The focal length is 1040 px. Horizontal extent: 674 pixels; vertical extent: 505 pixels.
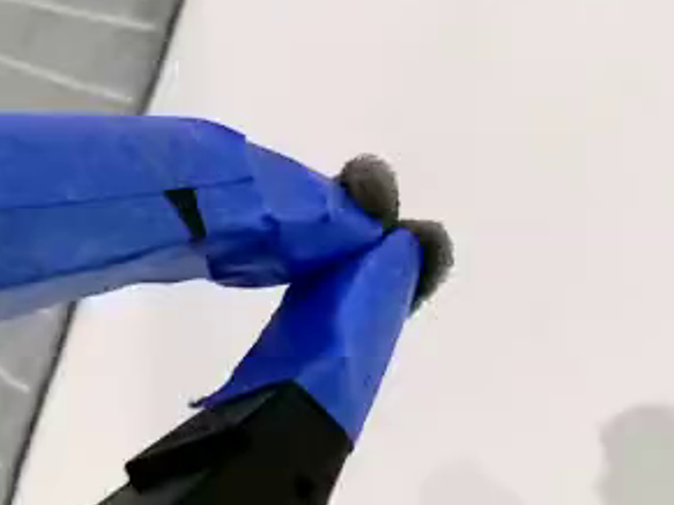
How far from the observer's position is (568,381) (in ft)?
0.65

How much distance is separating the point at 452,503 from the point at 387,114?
0.284 ft

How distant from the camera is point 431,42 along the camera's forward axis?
23.4 cm

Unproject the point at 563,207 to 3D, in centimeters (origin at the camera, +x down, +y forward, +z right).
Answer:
(-0.8, 20.0, 4.4)

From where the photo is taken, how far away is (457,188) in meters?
0.22

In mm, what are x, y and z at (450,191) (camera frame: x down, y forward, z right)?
(-13, 223, 24)

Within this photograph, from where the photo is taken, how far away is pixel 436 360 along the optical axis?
22.0 cm

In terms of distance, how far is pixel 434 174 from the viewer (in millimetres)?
228

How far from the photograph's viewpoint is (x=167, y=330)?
0.29 meters

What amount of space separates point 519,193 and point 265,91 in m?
0.10

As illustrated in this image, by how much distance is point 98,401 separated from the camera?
0.996 ft

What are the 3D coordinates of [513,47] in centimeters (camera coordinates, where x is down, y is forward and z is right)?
(-4.3, 21.6, 3.7)

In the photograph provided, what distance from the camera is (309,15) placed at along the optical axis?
270mm

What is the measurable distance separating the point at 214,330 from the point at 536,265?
0.323 ft

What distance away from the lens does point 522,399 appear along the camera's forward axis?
0.670ft
